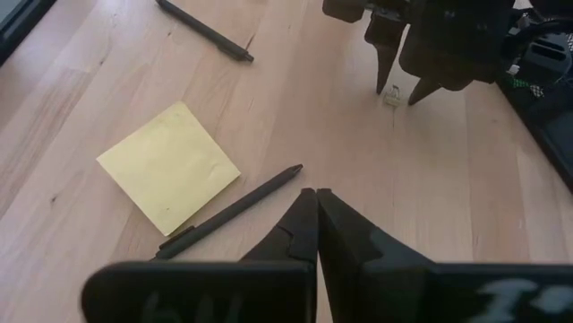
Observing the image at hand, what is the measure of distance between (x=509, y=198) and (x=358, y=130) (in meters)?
0.149

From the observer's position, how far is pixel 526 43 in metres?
0.213

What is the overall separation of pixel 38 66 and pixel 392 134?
35.9 centimetres

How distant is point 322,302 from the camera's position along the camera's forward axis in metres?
0.216

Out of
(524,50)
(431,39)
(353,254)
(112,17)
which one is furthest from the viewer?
(112,17)

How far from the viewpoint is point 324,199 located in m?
0.096

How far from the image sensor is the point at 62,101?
0.276 meters

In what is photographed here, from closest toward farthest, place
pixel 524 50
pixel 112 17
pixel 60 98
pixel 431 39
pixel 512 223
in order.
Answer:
1. pixel 431 39
2. pixel 524 50
3. pixel 512 223
4. pixel 60 98
5. pixel 112 17

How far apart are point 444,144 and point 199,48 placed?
270mm

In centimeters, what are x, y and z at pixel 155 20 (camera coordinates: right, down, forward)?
(-14.7, -16.0, 32.8)

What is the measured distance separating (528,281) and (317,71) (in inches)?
11.67

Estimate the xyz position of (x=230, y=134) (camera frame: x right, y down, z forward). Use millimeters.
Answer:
(-51, -26, 272)

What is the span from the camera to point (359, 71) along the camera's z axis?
314 millimetres

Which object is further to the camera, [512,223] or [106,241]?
[512,223]

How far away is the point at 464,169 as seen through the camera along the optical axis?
27.3 cm

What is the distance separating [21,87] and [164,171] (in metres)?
0.189

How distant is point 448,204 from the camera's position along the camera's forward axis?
0.257 m

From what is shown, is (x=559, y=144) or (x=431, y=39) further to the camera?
(x=559, y=144)

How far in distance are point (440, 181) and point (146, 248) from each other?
0.256 m

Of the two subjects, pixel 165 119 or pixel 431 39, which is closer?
pixel 431 39

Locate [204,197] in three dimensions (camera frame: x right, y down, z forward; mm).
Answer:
(-64, 28, 233)

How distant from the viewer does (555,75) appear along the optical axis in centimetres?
21.4

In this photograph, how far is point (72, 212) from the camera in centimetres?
23.3
